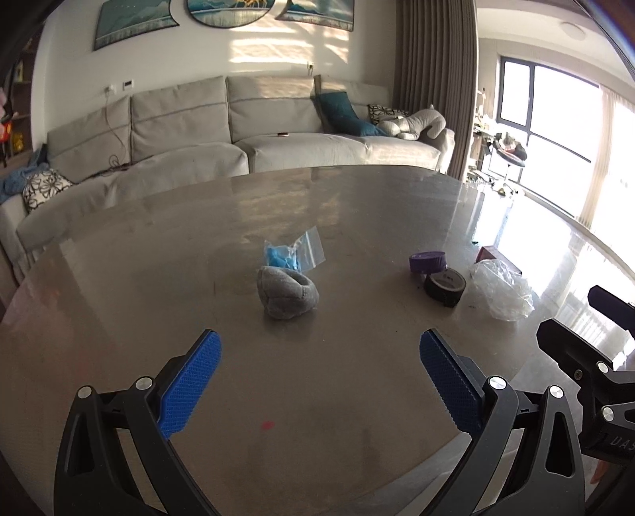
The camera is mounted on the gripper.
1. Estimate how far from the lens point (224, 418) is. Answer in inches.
~5.5 in
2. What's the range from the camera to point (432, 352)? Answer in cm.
~9.2 cm
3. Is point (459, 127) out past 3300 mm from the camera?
no
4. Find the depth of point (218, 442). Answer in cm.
~12.3 cm
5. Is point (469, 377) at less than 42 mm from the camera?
no
